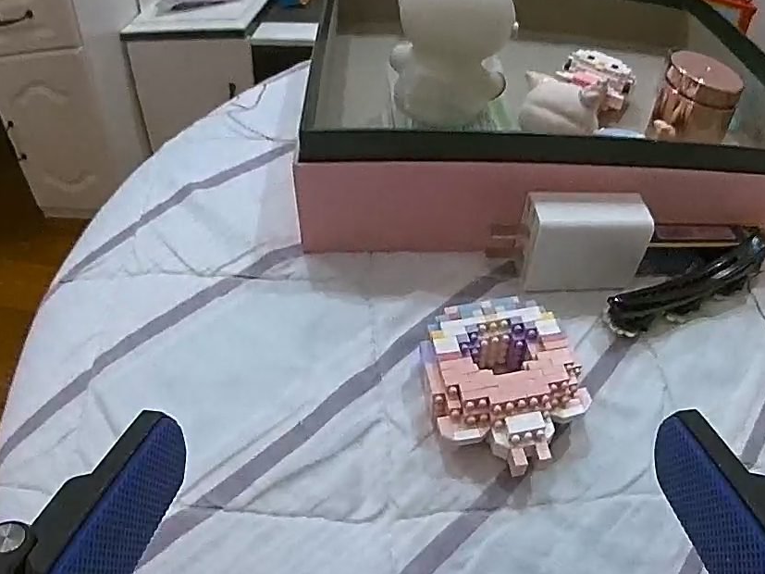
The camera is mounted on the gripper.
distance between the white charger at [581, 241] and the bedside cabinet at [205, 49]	107.8 centimeters.
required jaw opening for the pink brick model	5.0 centimeters.
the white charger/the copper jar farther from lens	The copper jar.
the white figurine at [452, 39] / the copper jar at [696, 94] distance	14.3 centimeters.
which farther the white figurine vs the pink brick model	The white figurine.
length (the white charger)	6.6 centimeters.
